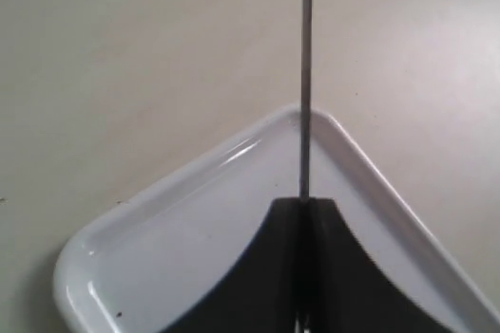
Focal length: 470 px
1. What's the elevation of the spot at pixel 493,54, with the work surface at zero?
around 0.0 cm
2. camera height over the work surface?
around 26.9 cm
